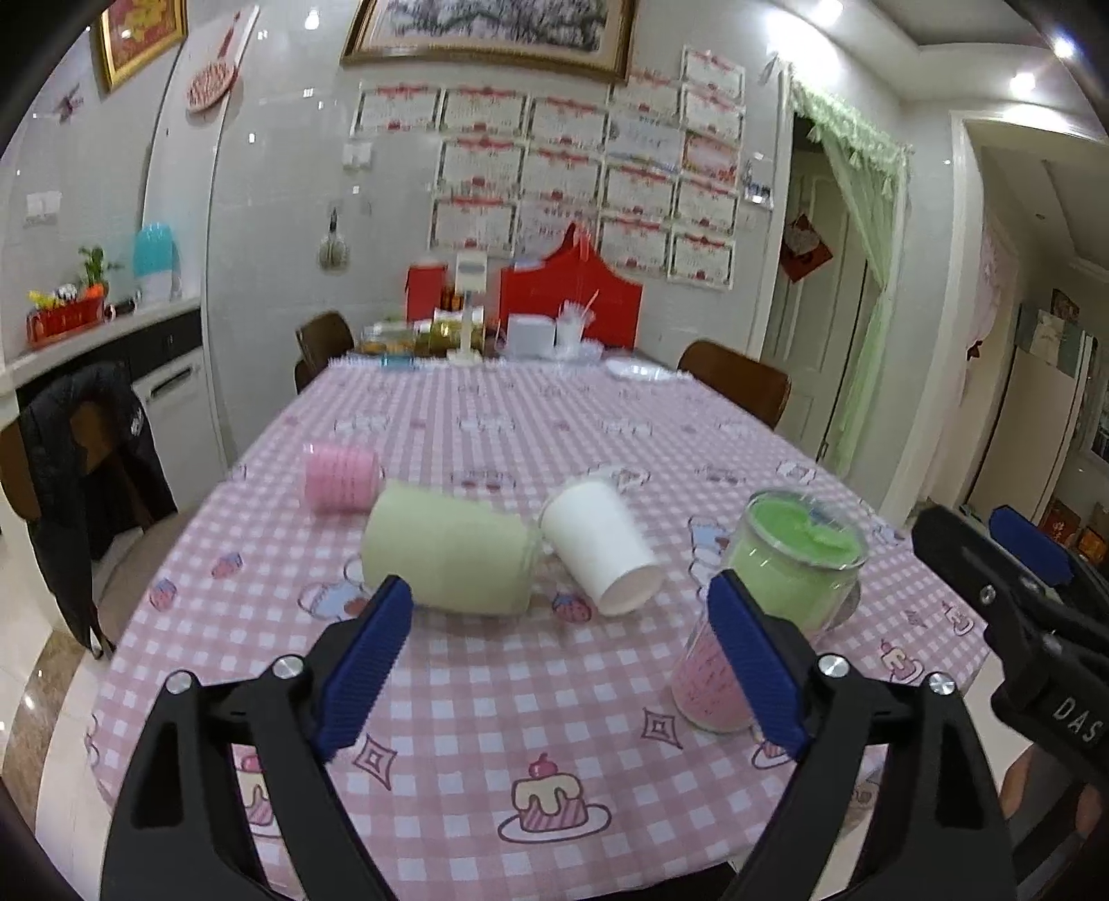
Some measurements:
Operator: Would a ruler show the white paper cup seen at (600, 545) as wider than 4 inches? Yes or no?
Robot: No
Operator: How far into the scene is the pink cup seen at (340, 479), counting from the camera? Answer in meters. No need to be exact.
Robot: About 0.34 meters
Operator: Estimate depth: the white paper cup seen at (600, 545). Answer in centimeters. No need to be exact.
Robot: About 29 centimeters
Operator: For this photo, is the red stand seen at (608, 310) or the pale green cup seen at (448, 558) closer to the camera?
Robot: The pale green cup
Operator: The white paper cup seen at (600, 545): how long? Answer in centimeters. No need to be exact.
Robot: About 10 centimeters
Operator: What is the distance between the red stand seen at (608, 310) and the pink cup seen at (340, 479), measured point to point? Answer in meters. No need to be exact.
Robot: About 1.04 meters
